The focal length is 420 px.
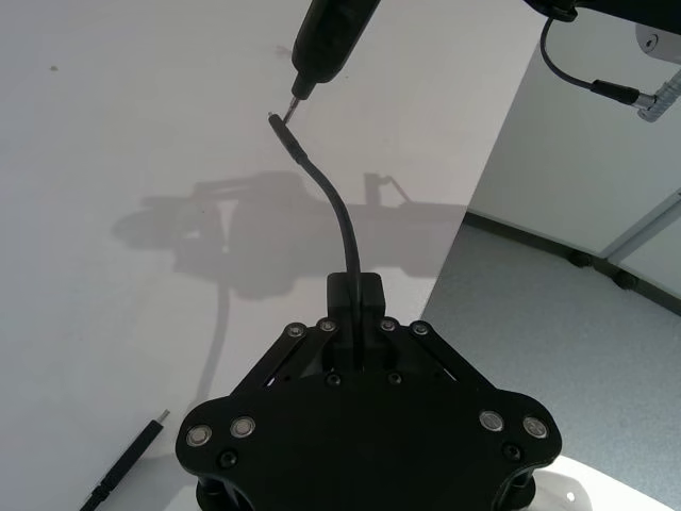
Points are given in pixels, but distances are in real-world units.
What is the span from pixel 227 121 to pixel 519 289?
3.435 ft

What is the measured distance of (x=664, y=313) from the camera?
3.853 feet

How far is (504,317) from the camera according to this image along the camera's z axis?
1.122 meters

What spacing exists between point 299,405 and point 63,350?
0.679 feet

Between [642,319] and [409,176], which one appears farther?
[642,319]

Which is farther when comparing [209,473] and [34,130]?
[34,130]

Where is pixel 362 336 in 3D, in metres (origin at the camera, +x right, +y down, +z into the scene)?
(0.008, 0.029, 0.152)

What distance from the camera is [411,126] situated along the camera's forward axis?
349mm

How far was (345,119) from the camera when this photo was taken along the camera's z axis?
34.8cm

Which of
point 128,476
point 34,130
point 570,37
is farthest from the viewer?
point 570,37

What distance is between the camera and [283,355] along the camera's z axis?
0.463 ft

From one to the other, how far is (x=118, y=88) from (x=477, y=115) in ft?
0.986

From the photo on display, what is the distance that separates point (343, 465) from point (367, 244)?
0.666 feet

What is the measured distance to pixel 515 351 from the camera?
42.36 inches

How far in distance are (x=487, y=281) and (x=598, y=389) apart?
1.240ft

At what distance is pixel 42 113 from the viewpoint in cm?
32.6

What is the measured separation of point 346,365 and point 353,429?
46mm

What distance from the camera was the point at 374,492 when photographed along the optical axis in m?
0.089

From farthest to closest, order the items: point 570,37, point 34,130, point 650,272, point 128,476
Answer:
point 650,272
point 570,37
point 34,130
point 128,476

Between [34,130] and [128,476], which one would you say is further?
[34,130]

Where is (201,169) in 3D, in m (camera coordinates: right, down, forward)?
(-0.101, -0.064, 0.307)

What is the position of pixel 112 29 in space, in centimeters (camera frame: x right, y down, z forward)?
(-20.7, -20.8, 37.8)

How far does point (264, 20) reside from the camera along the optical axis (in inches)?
15.78
